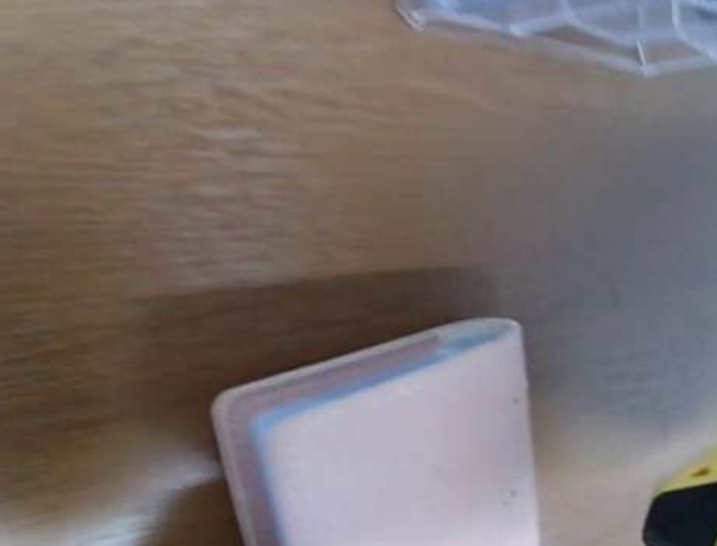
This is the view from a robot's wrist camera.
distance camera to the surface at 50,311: 5 in
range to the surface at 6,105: 5 in
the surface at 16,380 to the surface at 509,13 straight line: 6 in
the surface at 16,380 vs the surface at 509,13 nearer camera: the surface at 16,380
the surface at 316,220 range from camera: 6 in
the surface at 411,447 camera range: 5 in
